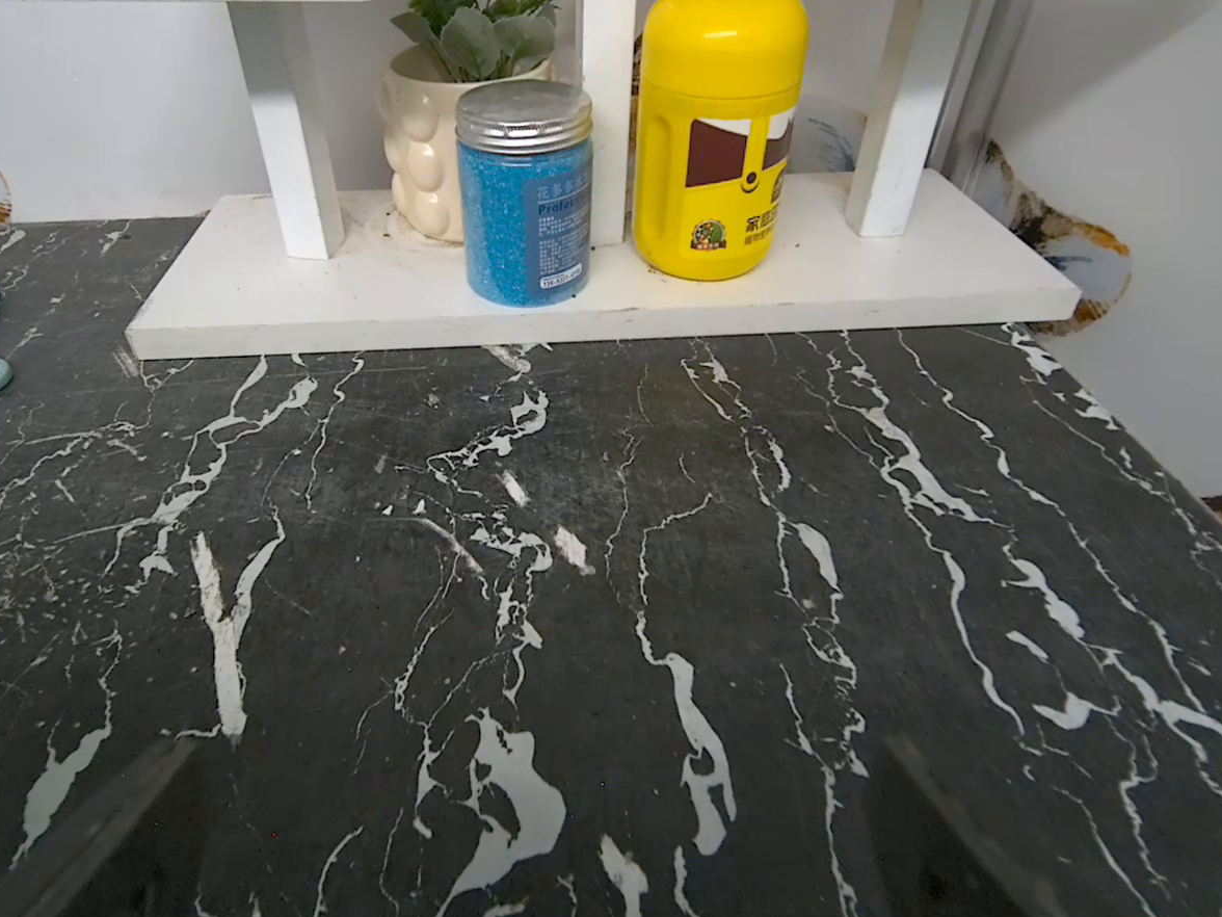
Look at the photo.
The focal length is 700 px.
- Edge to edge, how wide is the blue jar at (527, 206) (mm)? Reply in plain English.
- The width across the blue jar at (527, 206) works out to 61 millimetres.
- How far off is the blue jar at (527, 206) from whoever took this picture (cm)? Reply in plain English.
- Seen from the camera, the blue jar at (527, 206) lies at a depth of 31.3 centimetres.
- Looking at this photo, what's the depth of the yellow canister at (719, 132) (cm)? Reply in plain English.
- The yellow canister at (719, 132) lies at roughly 30.8 centimetres from the camera.
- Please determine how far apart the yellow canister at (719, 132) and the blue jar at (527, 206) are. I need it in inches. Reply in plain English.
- The segment joining the yellow canister at (719, 132) and the blue jar at (527, 206) has a length of 3.6 inches.
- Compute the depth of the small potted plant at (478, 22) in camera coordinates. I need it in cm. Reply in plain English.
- The distance from the camera to the small potted plant at (478, 22) is 34.3 centimetres.
